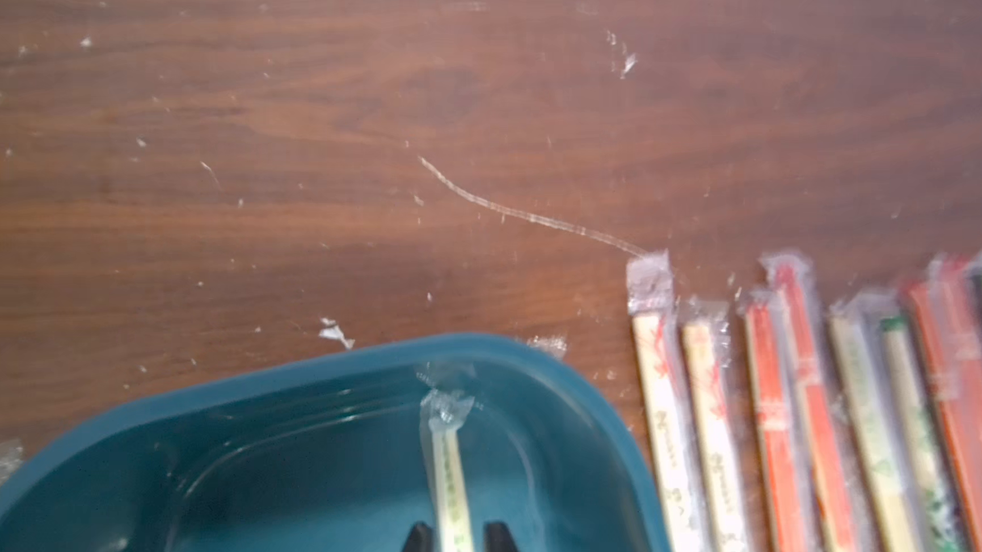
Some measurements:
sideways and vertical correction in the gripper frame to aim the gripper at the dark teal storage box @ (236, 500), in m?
0.080 to the left, then 0.033 down
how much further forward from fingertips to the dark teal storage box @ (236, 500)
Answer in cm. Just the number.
3.4
